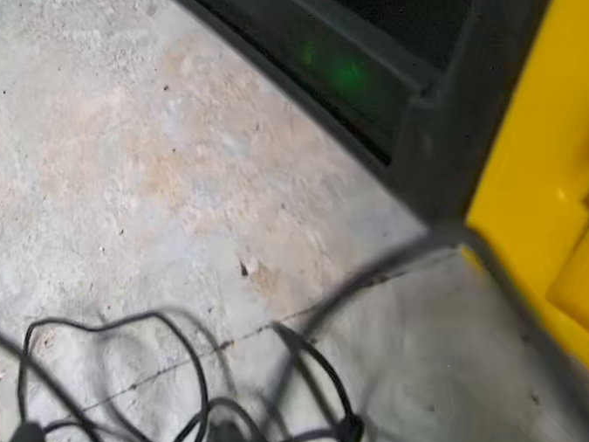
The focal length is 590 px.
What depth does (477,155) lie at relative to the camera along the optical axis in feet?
0.346

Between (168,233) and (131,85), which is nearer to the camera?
(168,233)

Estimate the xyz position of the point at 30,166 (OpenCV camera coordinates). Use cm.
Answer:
(-10.7, -1.9, 22.4)

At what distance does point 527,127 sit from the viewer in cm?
9.7

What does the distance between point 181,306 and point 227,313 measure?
15mm

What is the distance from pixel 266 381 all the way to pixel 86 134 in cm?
11.0

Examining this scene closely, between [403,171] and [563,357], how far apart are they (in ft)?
0.157

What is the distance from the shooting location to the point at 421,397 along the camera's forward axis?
148 millimetres

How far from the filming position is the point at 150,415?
173 millimetres

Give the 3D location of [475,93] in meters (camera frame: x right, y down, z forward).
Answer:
(0.026, -0.019, 0.100)

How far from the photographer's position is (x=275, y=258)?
17.0cm

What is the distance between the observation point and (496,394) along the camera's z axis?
14.3cm

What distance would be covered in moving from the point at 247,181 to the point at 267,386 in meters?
0.053

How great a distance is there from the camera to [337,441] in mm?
152

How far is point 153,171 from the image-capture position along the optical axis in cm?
19.5

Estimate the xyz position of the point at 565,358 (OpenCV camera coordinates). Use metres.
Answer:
(0.049, 0.023, 0.139)

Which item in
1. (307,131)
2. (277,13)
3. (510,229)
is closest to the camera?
(510,229)

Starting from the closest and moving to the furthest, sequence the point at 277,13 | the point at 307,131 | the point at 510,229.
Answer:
the point at 510,229, the point at 277,13, the point at 307,131

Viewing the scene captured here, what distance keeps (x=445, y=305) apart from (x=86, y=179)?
124mm

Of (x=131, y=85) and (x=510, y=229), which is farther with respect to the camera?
(x=131, y=85)

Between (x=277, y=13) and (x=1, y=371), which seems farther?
(x=1, y=371)

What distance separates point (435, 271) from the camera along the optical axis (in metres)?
0.153

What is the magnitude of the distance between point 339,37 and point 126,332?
0.354ft
